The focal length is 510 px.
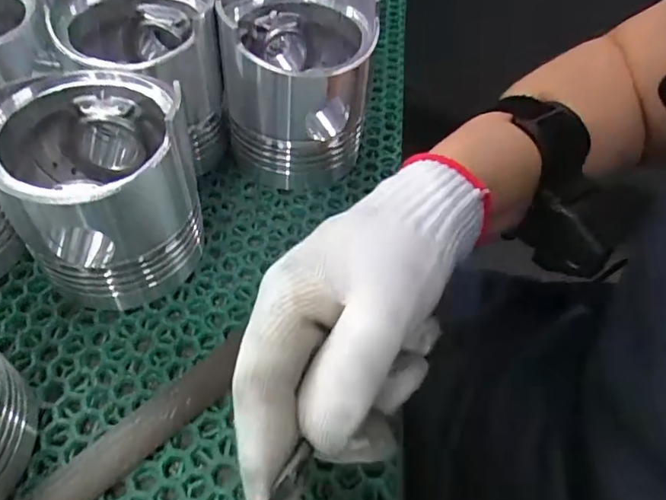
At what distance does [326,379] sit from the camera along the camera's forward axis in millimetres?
170

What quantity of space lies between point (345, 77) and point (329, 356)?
0.496 feet

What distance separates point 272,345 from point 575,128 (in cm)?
19.9

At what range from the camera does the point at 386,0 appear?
1.496 feet

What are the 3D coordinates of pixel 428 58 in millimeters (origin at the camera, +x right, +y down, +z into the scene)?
(143, -289, 776)

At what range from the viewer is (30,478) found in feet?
0.665

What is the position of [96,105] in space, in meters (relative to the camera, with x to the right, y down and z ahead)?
(-0.113, -0.069, 0.239)

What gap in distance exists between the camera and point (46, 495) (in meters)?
0.198

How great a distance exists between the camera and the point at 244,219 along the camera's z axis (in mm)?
299

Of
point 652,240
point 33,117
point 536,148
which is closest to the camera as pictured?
point 652,240

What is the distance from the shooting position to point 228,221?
0.296m

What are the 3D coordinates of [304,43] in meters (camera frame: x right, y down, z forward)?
(-0.017, -0.121, 0.299)

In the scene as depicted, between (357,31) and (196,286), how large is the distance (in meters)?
0.166

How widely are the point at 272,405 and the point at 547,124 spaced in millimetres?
202

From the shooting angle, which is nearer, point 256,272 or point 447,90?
point 256,272

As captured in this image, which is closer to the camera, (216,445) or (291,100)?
(216,445)

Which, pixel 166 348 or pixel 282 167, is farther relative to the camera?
pixel 282 167

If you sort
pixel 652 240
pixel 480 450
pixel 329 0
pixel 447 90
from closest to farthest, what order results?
pixel 652 240
pixel 329 0
pixel 480 450
pixel 447 90

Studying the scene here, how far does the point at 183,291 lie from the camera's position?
266mm

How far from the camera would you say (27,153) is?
24.1 cm

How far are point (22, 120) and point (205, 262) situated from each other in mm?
110

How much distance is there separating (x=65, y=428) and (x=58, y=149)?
0.433 feet

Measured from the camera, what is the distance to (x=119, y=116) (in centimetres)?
23.8
